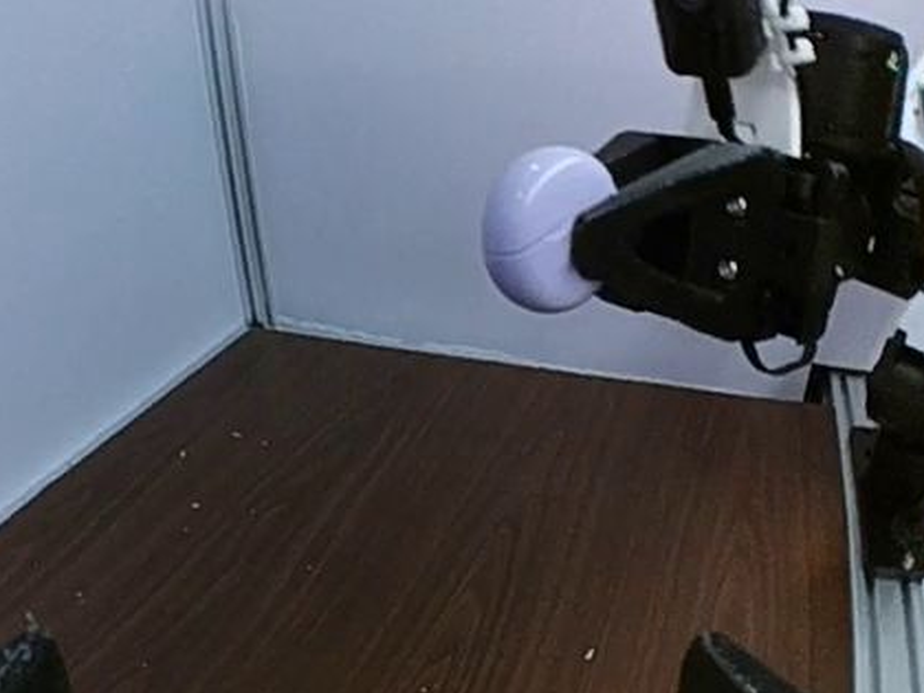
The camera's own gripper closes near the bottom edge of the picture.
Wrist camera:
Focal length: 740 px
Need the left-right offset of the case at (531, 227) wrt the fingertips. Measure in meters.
right by 0.043m
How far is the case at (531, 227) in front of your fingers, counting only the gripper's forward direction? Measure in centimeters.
12.6cm
